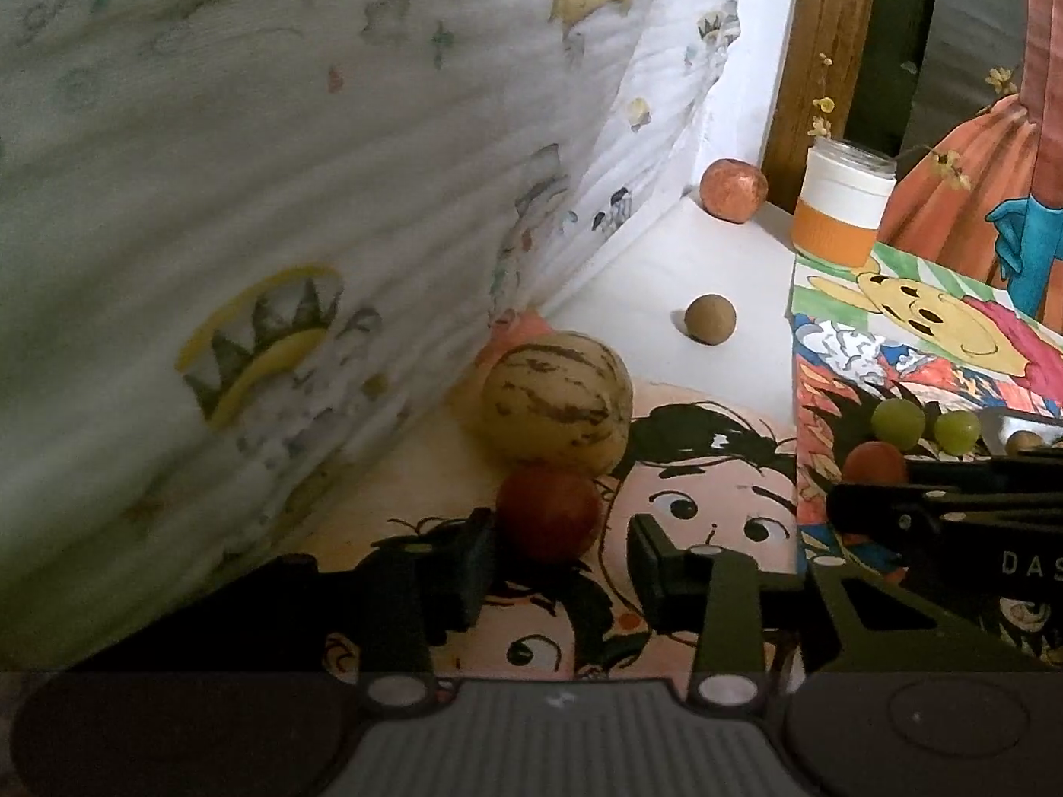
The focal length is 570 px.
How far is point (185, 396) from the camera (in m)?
0.069
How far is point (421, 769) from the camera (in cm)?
4.4
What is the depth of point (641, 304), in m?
0.317
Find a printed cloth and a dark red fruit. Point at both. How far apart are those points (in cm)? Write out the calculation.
Printed cloth: pixel (254, 168), depth ≈ 6.9 cm
Dark red fruit: pixel (551, 512), depth ≈ 15.0 cm
Offset across the image ≈ 7.8 cm
Depth offset = 15.0 - 6.9 = 8.1 cm
Distance = sqrt(offset across the image^2 + depth offset^2) = sqrt(7.8^2 + 8.1^2) = 11.2 cm
